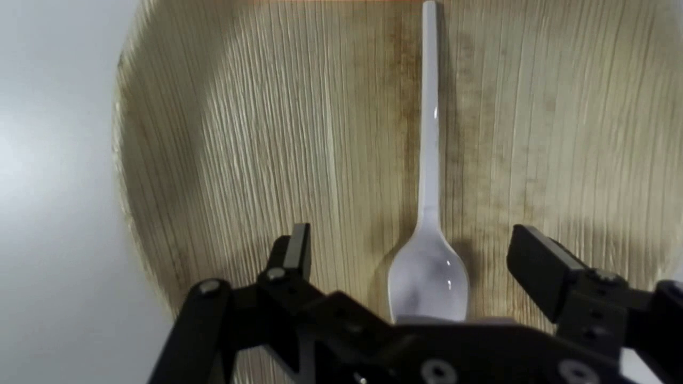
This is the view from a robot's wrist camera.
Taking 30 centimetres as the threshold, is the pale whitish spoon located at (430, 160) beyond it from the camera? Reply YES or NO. NO
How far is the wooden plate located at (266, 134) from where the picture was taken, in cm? 18.1 centimetres
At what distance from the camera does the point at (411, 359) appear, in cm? 7.3 centimetres
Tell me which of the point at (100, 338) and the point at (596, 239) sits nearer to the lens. the point at (596, 239)
